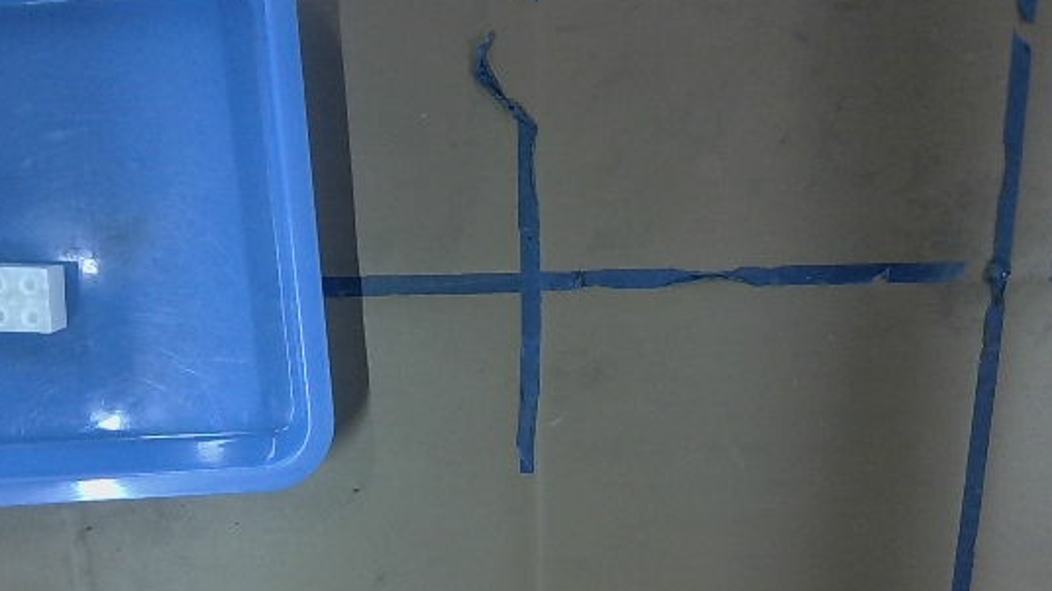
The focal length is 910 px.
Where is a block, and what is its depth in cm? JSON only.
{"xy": [22, 295], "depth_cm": 44.7}
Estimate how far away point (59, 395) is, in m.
0.479
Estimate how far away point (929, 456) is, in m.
0.486
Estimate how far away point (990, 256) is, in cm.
46.1
